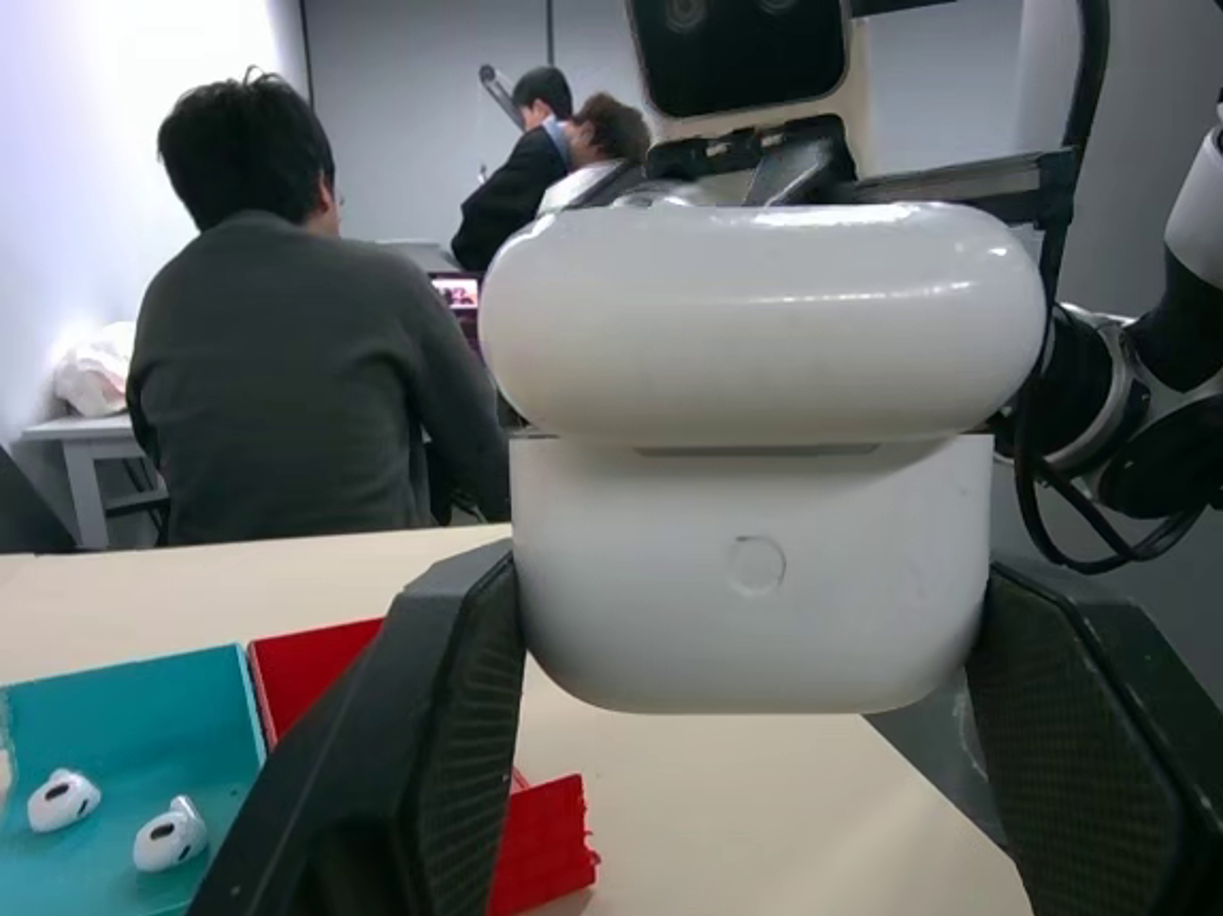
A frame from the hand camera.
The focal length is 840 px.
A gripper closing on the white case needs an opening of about 4.8 cm.
